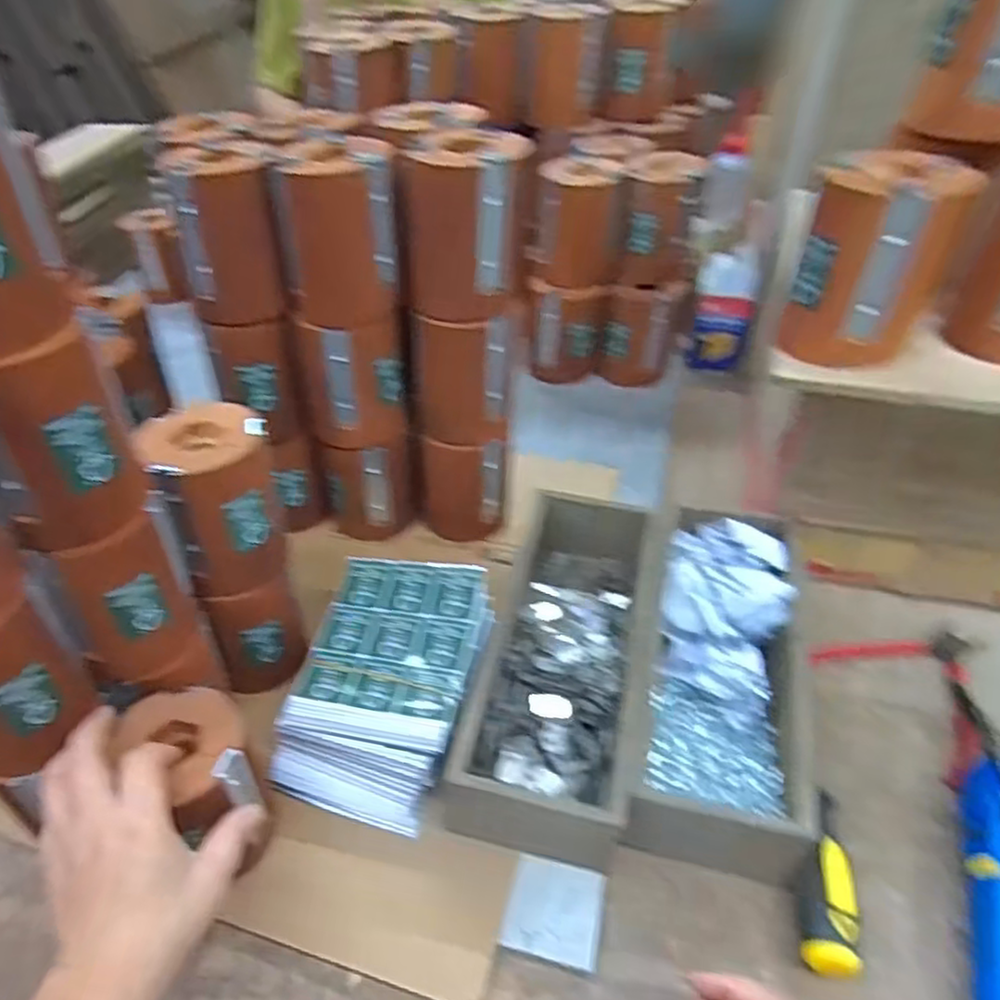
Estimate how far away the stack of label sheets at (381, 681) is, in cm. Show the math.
Endpoints: (424, 561), (334, 814)
Physical size ≈ 18.7 cm
Apparent size = √((424 - 334)² + (814 - 561)²) = 269 px
Focal length ≈ 730 px
Depth = focal length × physical size / apparent size = 730 × 18.7 / 269 = 50.7 cm
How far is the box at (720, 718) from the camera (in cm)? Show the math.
Endpoints: (761, 519), (713, 870)
Physical size ≈ 24.2 cm
Apparent size = √((761 - 713)² + (870 - 519)²) = 354 px
Depth = focal length × physical size / apparent size = 730 × 24.2 / 354 = 49.9 cm
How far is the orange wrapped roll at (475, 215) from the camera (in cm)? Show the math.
Endpoints: (467, 130), (467, 323)
Physical size ≈ 13.3 cm
Apparent size = 323 - 130 = 193 px
Depth = focal length × physical size / apparent size = 730 × 13.3 / 193 = 50.3 cm
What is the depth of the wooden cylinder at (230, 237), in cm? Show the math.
Endpoints: (213, 151), (241, 326)
Physical size ≈ 12.9 cm
Apparent size = √((241 - 213)² + (326 - 151)²) = 177 px
Depth = focal length × physical size / apparent size = 730 × 12.9 / 177 = 53.2 cm
